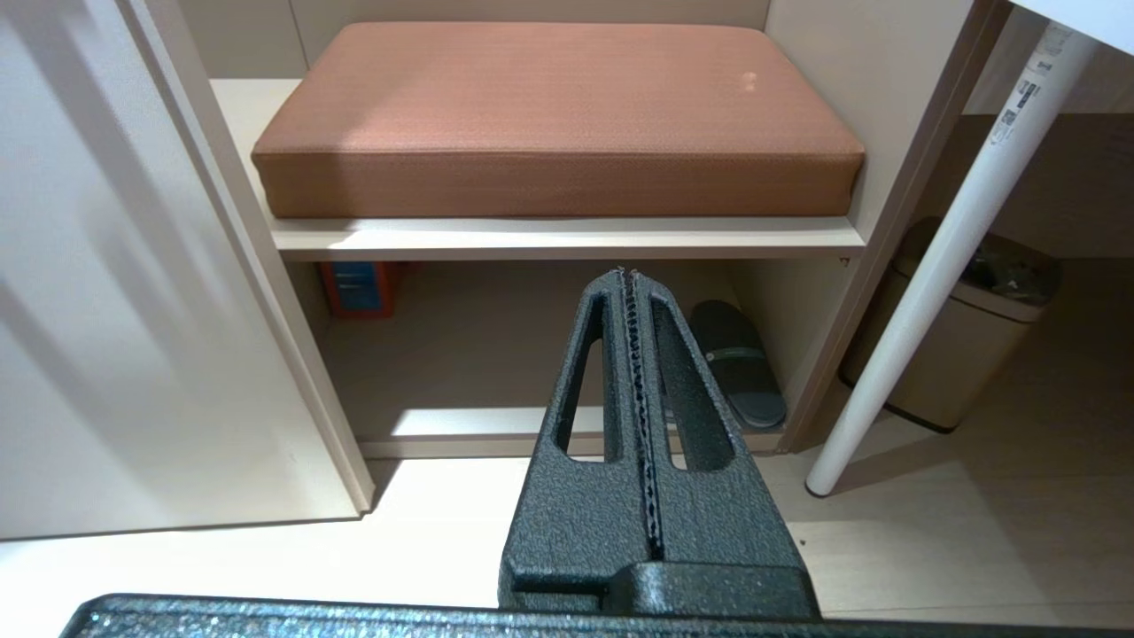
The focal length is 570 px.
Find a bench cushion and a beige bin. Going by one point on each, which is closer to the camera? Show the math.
Bench cushion: at (450, 118), depth ≈ 66.2 cm
Beige bin: at (1010, 282), depth ≈ 79.6 cm
Depths: 66.2 < 79.6
Closer: bench cushion
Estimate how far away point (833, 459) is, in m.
0.817
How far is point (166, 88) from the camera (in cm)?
42.9
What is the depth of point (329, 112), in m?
0.665
